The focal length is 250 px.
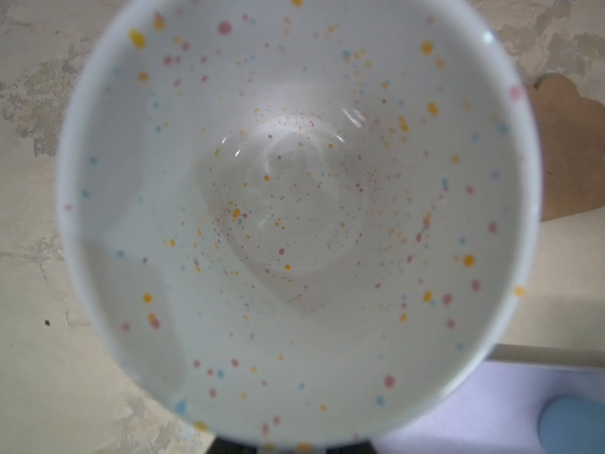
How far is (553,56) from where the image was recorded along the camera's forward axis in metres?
0.245

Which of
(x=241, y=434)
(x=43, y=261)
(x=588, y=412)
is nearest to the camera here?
(x=241, y=434)

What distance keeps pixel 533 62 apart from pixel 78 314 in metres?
0.486

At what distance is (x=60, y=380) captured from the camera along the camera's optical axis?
0.767 ft

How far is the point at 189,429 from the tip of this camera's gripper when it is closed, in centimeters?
21.1

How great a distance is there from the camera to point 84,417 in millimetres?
233

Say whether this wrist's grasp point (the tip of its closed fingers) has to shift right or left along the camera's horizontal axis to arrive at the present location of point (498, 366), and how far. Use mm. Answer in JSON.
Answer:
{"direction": "right", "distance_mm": 178}

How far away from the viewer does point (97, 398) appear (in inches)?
9.20

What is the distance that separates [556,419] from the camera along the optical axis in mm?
223

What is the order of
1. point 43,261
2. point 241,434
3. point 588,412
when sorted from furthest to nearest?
point 43,261 → point 588,412 → point 241,434

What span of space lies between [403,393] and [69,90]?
35.3 centimetres

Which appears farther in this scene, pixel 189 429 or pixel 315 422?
pixel 189 429

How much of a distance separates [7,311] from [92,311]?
313 millimetres

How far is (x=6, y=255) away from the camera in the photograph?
9.30 inches

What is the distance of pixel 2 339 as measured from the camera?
0.768 feet

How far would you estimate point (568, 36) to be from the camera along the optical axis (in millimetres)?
246

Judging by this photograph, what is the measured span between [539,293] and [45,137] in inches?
19.27

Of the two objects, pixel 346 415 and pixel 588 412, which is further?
pixel 588 412

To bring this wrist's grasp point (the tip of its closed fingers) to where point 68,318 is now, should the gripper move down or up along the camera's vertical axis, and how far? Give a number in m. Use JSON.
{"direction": "down", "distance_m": 0.033}

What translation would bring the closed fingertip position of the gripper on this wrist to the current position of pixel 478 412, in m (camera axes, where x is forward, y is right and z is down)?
(0.138, 0.159, 0.104)

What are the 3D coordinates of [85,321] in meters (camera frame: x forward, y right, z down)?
(0.236, -0.206, 0.083)

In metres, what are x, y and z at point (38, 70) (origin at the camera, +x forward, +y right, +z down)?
(0.241, -0.266, -0.148)

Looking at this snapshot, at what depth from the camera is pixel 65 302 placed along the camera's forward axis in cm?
23.6

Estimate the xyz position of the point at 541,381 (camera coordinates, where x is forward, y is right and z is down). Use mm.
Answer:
(234, 209, 126)

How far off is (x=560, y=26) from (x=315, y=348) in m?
0.365

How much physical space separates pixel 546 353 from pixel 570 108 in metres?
0.207

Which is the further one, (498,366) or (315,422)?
(498,366)
